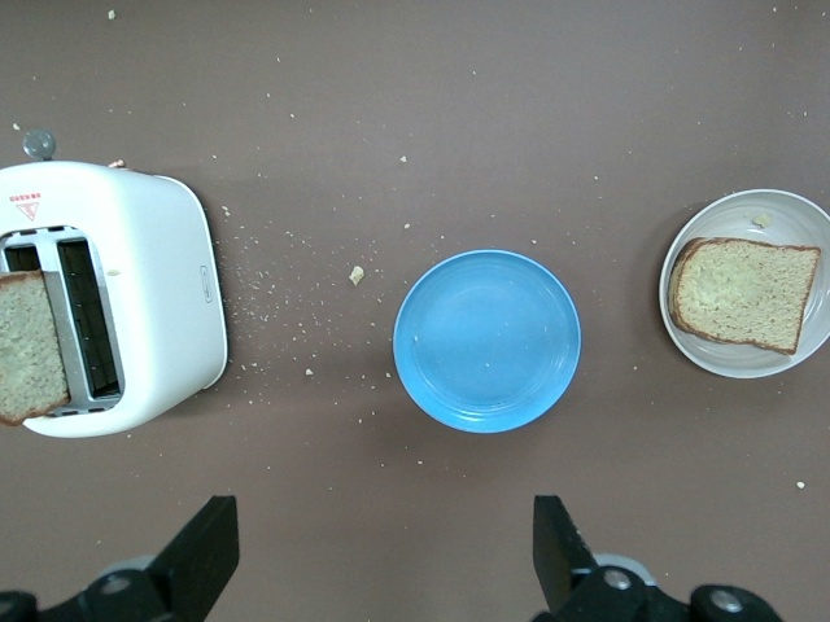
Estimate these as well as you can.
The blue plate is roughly 7.8in across.
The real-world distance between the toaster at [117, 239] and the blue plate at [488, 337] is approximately 14.1in.
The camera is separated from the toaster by 15.1in.
